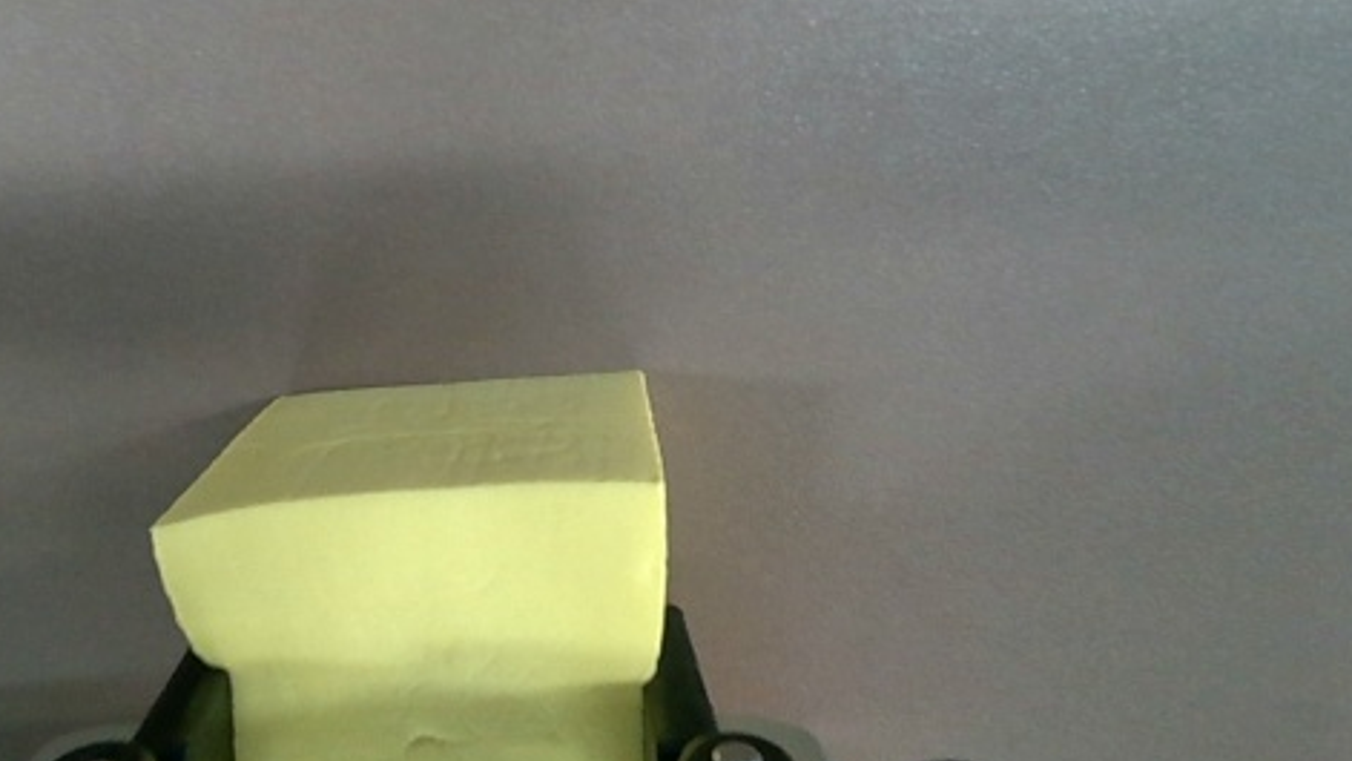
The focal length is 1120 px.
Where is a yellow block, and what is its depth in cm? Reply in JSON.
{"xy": [417, 572], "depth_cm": 13.3}
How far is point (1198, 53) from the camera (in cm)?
17.2
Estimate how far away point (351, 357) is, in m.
0.19
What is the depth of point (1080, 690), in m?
0.19
